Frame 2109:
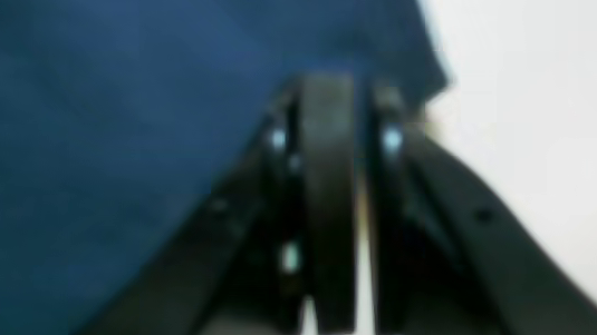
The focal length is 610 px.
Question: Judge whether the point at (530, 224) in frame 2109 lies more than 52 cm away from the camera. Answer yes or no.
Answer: No.

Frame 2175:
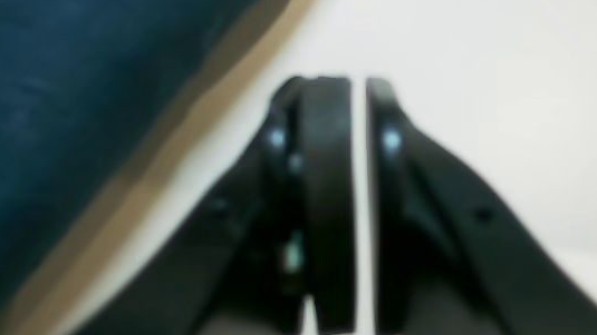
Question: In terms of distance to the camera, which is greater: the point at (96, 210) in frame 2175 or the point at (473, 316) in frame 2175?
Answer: Looks like the point at (96, 210) in frame 2175.

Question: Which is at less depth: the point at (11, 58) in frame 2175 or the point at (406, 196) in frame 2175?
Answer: The point at (406, 196) in frame 2175 is the nearer one.

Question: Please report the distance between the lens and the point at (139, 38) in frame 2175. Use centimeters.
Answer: 16.2 cm from the camera.

